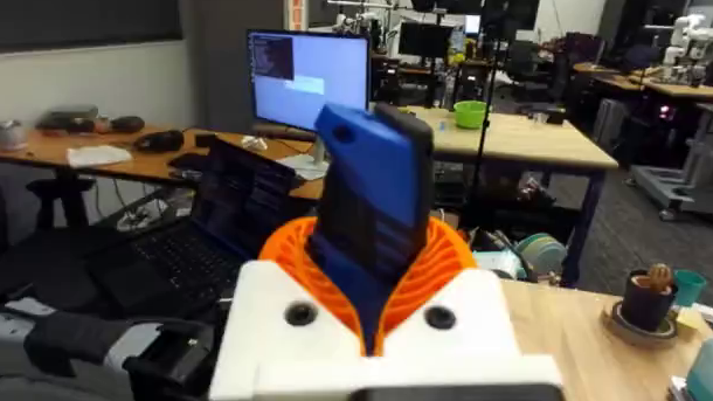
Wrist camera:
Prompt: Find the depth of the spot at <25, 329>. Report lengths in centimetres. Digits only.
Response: 40.0

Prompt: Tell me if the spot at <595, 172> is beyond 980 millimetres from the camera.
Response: yep

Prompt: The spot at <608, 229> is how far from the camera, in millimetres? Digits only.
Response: 2935

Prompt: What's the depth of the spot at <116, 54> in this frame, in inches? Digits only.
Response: 85.0

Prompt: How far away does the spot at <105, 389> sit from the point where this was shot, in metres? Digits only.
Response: 0.386

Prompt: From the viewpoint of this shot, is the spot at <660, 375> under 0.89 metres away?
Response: yep

